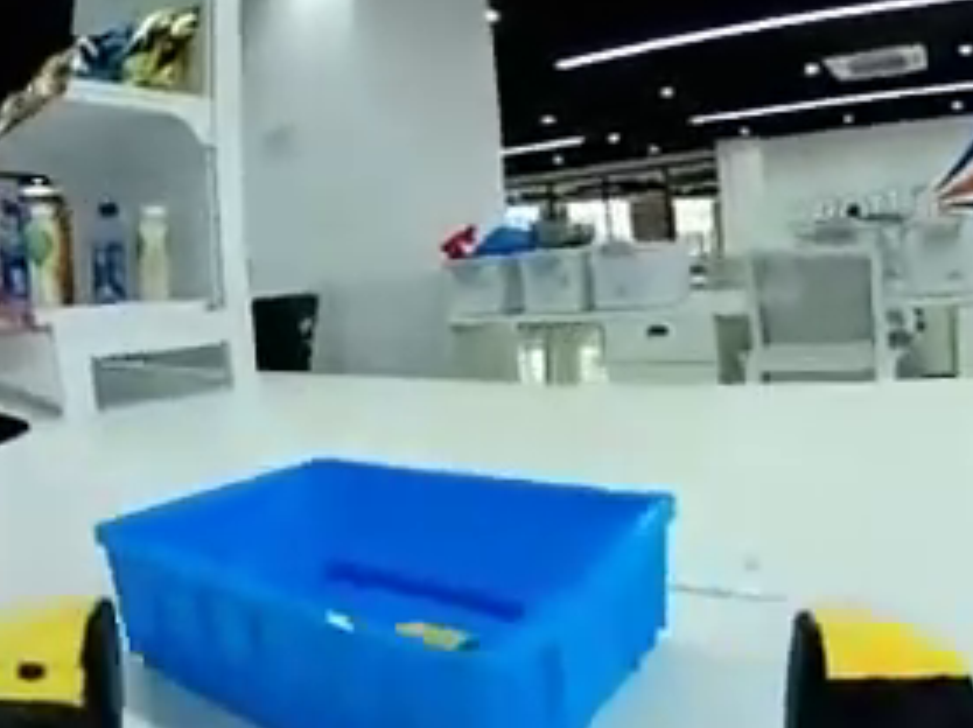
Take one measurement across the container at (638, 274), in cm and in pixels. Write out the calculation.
True size ≈ 35.1 cm
Opposite edges: (593, 276), (687, 276)
Apparent size = 687 − 593 = 94 px
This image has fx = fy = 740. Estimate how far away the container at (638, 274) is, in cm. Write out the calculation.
Distance from the camera = focal length × true size ÷ apparent size = 740 × 35.1 ÷ 94 = 276.3 cm
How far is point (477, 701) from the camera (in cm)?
18.9
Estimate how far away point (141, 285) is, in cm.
126.8
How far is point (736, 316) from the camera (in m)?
2.30
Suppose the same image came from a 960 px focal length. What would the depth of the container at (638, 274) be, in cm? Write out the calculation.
Distance from the camera = focal length × true size ÷ apparent size = 960 × 35.1 ÷ 94 = 358.5 cm
